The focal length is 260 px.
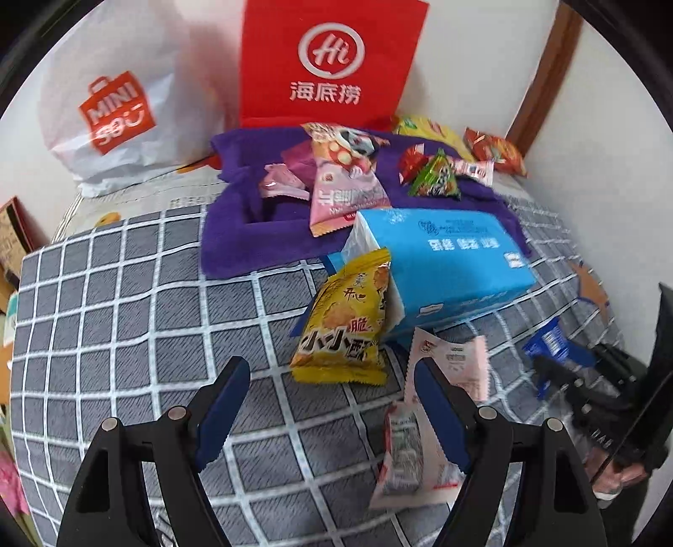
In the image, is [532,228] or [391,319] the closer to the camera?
[391,319]

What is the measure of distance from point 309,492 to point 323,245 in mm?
180

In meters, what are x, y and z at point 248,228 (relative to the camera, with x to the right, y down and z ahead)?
(-0.061, -0.046, 0.176)

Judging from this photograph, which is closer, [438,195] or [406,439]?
[406,439]

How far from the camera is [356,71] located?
9.82 inches

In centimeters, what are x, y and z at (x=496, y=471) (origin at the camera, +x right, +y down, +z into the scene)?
(4.2, 4.6, 4.5)

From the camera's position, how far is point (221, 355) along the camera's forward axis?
161 millimetres

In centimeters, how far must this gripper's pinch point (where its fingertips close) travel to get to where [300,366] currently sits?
2.0

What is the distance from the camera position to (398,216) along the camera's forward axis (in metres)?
0.179

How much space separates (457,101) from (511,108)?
208 mm

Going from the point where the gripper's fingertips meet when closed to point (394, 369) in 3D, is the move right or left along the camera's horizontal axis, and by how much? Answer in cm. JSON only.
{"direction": "right", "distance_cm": 4.4}

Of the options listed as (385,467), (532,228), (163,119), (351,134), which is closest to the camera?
(385,467)

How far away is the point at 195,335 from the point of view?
0.162m

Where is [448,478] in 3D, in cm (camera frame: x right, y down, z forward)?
(7.4, 11.9, 12.2)

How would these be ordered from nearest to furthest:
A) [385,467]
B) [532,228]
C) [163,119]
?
[385,467] → [163,119] → [532,228]

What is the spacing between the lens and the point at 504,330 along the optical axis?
0.211 meters

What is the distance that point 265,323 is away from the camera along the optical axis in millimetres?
180

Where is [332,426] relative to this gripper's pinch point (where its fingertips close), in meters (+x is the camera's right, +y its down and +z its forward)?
(0.000, 0.049, 0.016)

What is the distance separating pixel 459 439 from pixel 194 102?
0.368m

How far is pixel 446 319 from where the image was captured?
18.1 centimetres

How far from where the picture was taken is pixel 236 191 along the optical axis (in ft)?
0.638

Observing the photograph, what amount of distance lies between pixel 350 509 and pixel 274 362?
11.0 centimetres

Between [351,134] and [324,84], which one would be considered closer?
[351,134]

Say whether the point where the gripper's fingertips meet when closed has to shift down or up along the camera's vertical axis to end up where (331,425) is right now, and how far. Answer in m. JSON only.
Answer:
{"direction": "down", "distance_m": 0.048}

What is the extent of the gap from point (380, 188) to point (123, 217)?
0.276m

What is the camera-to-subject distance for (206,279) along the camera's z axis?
18.7 centimetres

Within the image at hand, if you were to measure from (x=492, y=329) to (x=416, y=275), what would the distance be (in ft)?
0.401
